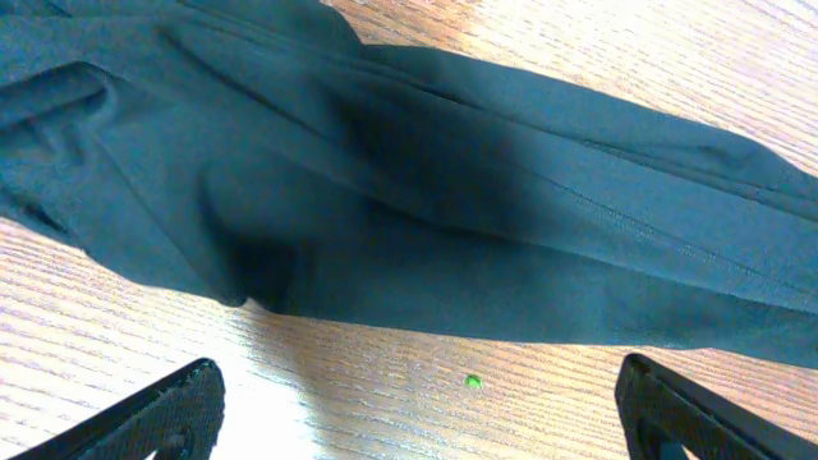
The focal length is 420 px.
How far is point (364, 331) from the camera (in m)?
0.20
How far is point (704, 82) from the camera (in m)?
0.28
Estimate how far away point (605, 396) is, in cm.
22.1
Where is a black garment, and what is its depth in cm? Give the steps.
Pixel: (416, 189)
Opposite edges: (390, 326), (426, 49)
Apparent span = √((426 - 390)² + (326 - 49)²) = 279 px
True span ≈ 14.8 cm
Depth = focal length · true span / apparent span = 420 · 14.8 / 279 = 22.3 cm
